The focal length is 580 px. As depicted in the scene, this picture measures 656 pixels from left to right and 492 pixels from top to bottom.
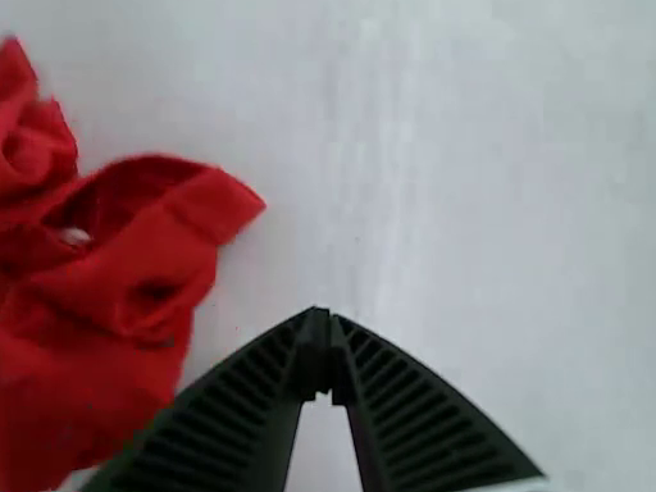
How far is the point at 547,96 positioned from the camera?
0.593 feet

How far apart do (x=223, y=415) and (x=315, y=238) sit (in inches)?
4.26

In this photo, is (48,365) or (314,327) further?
(48,365)

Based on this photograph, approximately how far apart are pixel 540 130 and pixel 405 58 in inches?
1.98

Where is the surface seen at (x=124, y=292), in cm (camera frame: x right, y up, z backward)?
(-5.6, -1.3, -16.5)

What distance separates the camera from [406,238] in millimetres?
192

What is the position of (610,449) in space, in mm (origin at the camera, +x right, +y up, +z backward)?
(87, -63, -176)

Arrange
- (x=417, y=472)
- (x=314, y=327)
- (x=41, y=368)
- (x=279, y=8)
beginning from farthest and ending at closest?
(x=279, y=8) > (x=41, y=368) > (x=314, y=327) > (x=417, y=472)

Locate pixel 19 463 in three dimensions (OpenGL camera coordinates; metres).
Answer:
(-0.090, -0.064, -0.175)

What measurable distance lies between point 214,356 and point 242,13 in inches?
4.82

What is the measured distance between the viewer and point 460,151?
0.615 feet

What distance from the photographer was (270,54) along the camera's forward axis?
0.205m

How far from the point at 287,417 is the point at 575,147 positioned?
127mm

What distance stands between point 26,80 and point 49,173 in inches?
1.81

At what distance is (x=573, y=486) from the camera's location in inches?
7.04

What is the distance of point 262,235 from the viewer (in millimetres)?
204

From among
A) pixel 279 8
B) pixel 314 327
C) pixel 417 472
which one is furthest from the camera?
pixel 279 8

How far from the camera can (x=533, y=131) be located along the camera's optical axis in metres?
0.182

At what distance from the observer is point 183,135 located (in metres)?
0.213

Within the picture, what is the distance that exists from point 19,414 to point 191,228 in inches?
2.90

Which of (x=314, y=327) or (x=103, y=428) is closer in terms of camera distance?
(x=314, y=327)

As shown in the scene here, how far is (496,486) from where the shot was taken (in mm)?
79

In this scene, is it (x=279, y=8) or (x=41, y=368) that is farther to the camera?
(x=279, y=8)
